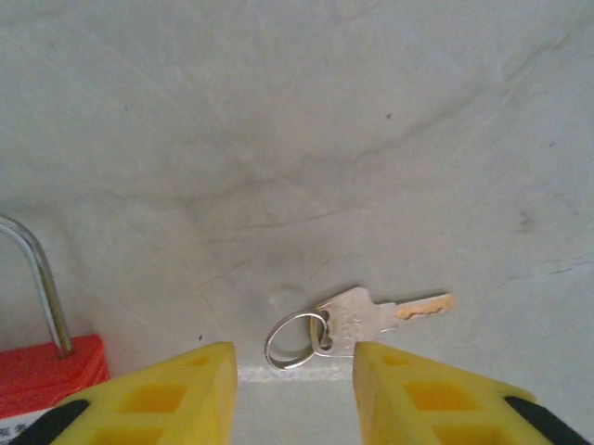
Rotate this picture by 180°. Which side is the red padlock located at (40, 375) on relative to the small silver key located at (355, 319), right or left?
Right.
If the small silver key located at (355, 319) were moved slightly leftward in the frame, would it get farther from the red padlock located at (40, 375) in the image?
No.
